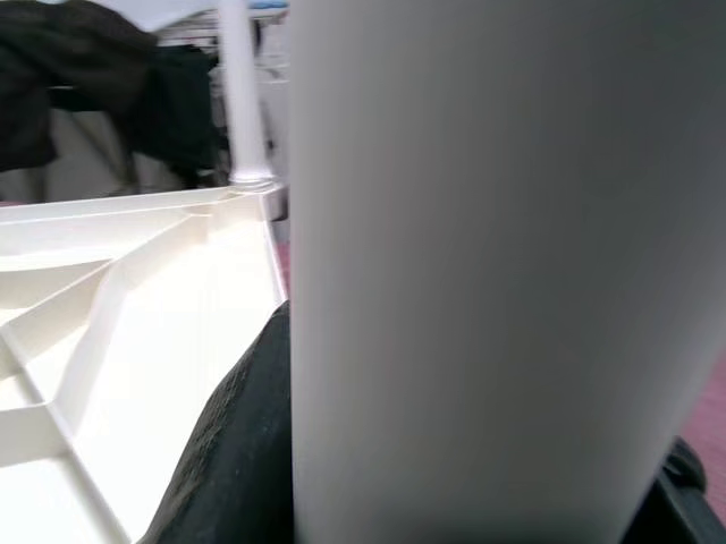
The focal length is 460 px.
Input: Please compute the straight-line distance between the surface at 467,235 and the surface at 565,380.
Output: Approx. 2.5 cm
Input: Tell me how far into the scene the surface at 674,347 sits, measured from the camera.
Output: Approx. 6.5 cm
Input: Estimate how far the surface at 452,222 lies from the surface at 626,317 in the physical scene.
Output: Approx. 2.7 cm
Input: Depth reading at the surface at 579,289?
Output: Approx. 6.1 cm
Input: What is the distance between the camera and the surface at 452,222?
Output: Approx. 6.1 cm
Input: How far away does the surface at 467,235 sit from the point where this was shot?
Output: Approx. 6.0 cm
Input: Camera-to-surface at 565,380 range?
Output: Approx. 6.4 cm
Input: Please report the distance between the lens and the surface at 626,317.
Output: Approx. 6.2 cm
